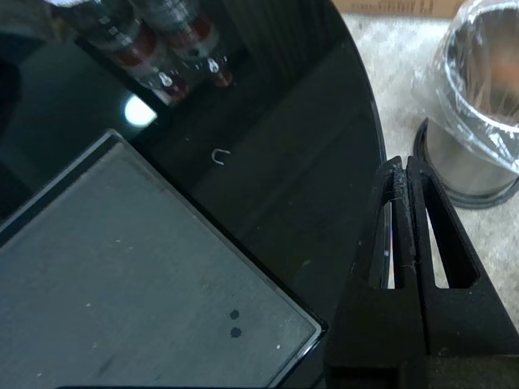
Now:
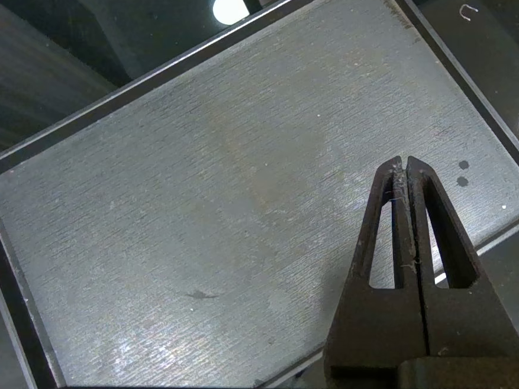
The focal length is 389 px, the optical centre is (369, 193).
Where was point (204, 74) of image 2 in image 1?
out of view
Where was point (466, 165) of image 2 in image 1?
[236, 314]
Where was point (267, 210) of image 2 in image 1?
out of view
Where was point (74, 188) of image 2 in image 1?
out of view
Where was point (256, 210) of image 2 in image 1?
out of view
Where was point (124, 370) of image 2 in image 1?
out of view
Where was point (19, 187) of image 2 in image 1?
out of view
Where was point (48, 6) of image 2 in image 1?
out of view
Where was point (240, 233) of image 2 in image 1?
out of view
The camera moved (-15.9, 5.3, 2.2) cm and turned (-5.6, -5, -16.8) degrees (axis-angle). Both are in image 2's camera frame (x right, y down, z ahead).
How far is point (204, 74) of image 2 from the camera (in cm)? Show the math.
Match in image 1: out of view, so can't triangulate
Estimated depth: about 30.3 cm
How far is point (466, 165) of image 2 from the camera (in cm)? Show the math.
Match in image 1: (236, 314)
Lens distortion: small
Without the rotation = (236, 314) rotated by (5.6, 5, 16.8) degrees = (253, 235)
Disparity in x = 253 - 466 = -213 px
Pixels from centre = 253 - 369 = -116 px
Depth = (focal length * move right - pixels from centre * move ahead) / disparity = (389 * (-15.9) - (-116) * 2.2) / (-213) = (-6185.1 - (-255.2)) / (-213) = -5929.9 / (-213) = 27.8 cm
